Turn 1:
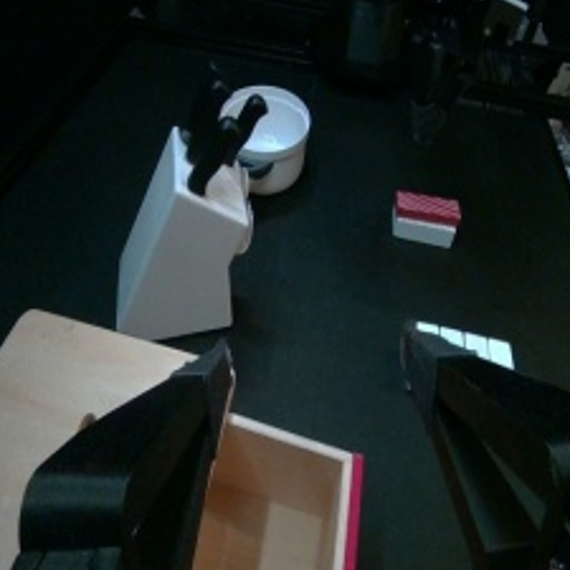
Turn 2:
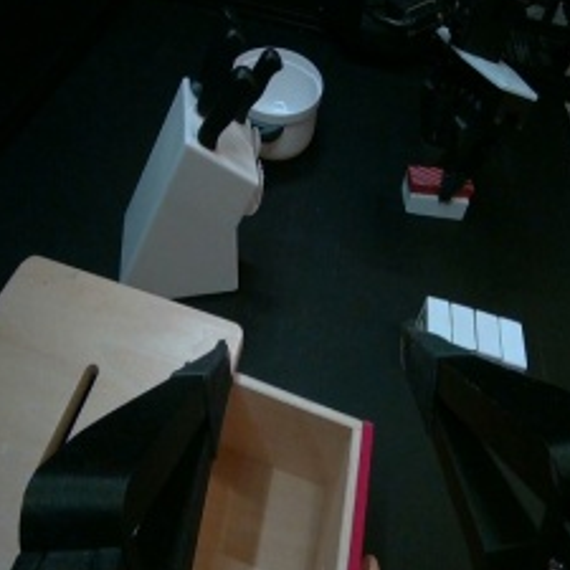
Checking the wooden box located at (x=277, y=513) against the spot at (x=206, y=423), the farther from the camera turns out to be the wooden box located at (x=277, y=513).
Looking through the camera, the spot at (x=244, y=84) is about 27cm away.
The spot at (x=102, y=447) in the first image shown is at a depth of 8cm.
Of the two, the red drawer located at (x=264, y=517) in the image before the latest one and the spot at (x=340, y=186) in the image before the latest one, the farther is the spot at (x=340, y=186) in the image before the latest one.
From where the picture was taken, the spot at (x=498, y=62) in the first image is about 73cm away.
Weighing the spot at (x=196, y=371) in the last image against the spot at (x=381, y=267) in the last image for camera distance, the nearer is the spot at (x=196, y=371) in the last image.
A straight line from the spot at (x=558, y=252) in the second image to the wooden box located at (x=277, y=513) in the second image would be 40cm long.
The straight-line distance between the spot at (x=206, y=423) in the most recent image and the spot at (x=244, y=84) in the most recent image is 20cm.
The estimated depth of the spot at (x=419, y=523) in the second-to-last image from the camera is 30cm.
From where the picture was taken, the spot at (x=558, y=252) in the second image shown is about 45cm away.
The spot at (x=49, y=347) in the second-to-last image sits 25cm from the camera.
